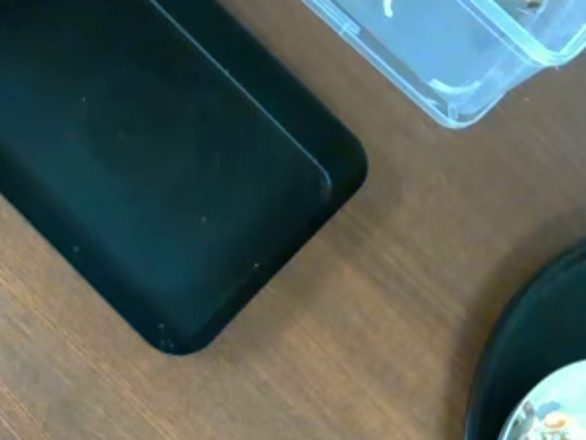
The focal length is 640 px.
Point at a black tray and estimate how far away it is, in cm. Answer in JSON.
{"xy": [145, 133], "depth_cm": 42.7}
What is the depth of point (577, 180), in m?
0.488
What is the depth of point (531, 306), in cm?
45.0
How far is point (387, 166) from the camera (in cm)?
45.8
